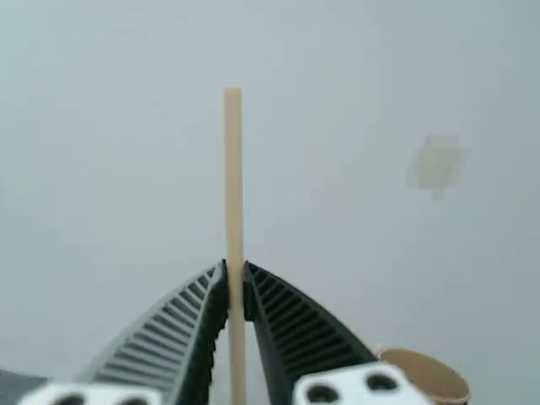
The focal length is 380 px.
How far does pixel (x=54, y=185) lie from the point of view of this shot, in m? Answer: 0.485 m.
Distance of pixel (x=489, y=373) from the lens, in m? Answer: 0.538 m.
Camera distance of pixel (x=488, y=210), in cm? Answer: 48.9 cm.
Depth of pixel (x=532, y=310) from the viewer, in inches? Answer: 20.4 in.
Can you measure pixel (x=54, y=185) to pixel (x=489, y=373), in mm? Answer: 642 mm.
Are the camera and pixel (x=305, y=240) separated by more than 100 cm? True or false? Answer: False.
